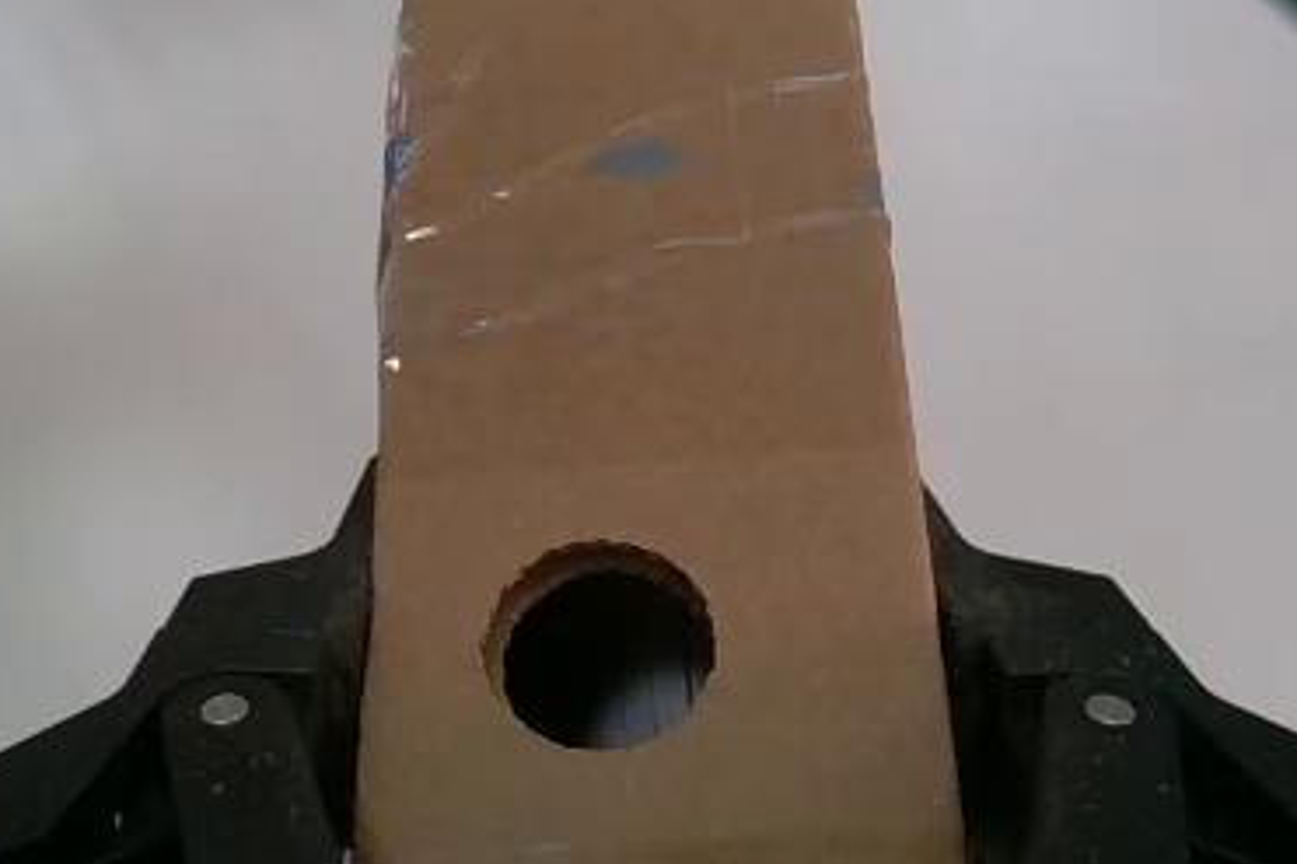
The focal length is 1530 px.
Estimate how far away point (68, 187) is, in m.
0.593
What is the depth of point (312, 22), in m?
0.617
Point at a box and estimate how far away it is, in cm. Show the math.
Pixel: (658, 823)
Opposite edges: (374, 604), (925, 536)
Apparent span = √((925 − 374)² + (604 − 536)²) = 555 px
True span ≈ 5.0 cm
Distance from the camera = focal length × true span ÷ apparent span = 1530 × 5.0 ÷ 555 = 13.8 cm
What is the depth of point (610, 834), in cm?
12.6
